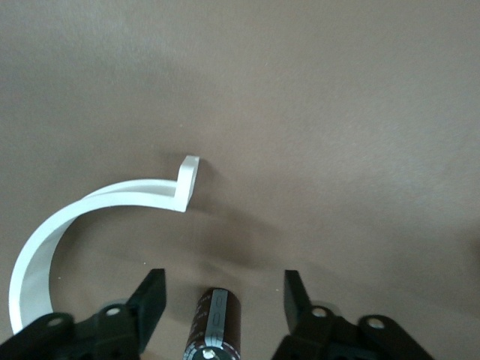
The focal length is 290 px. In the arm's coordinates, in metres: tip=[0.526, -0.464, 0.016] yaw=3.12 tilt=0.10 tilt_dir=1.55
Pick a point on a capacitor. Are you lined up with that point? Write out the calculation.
Capacitor: at (214, 337)
Where the gripper would land: (226, 275)
Gap right in the image ≈ -0.004 m
Gap up in the image ≈ -0.012 m
Image right, in the arm's axes = (cos(yaw), sin(yaw)) = (cos(3.12), sin(3.12)) = (-1.000, 0.022)
Image up, in the arm's axes = (-sin(yaw), cos(yaw)) = (-0.022, -1.000)
Move = gap right * image right + gap up * image up = -0.004 * (-1.000, 0.022) + (-0.012) * (-0.022, -1.000) = (0.004, 0.012) m
New position = tip + move = (0.526, -0.464) + (0.004, 0.012) = (0.530, -0.452) m
Length of the move = sqrt(0.004^2 + 0.012^2) = 0.013 m
Lined up (within 0.02 m)? 0.013 < 0.02, so yes
